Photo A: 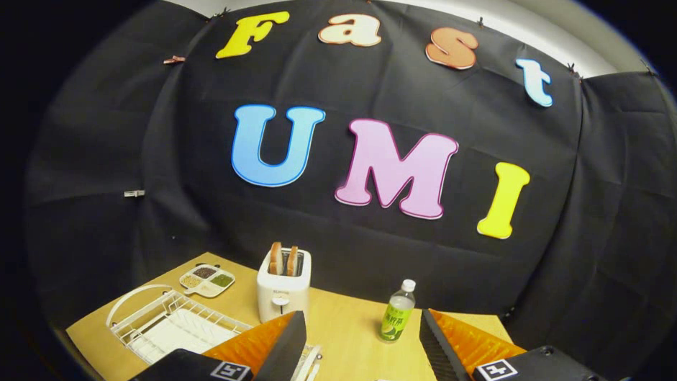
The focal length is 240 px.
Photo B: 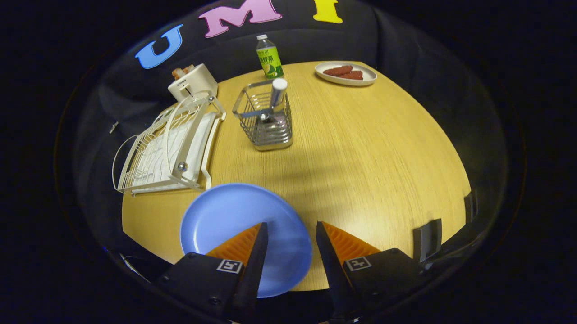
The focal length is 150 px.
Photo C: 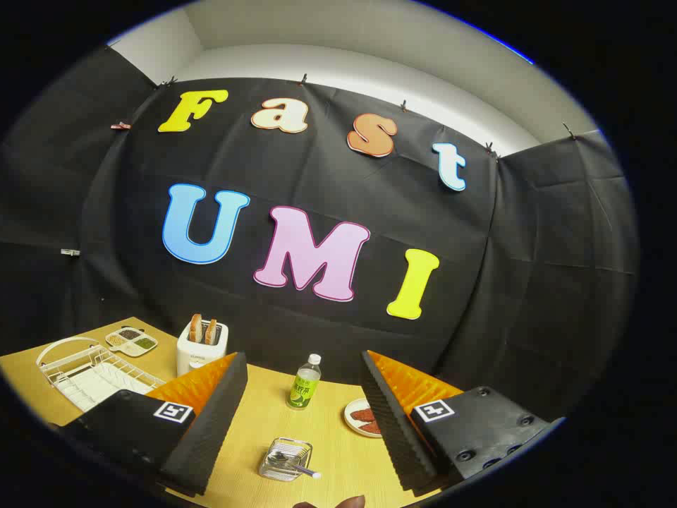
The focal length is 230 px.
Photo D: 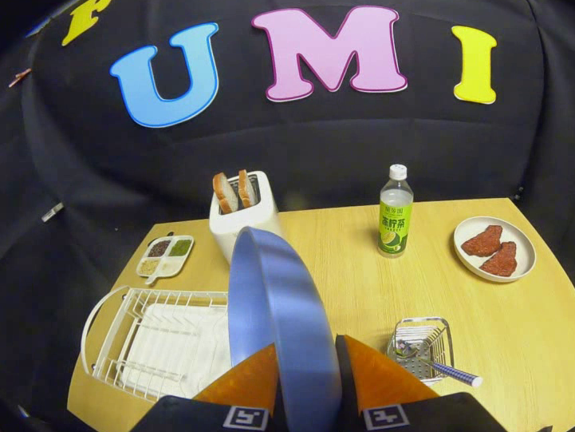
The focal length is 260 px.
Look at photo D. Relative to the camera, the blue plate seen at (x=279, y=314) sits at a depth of 0.093 m.
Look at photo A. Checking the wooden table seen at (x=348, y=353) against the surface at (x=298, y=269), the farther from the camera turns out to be the surface at (x=298, y=269).
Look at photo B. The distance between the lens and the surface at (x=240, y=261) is 0.074 m.
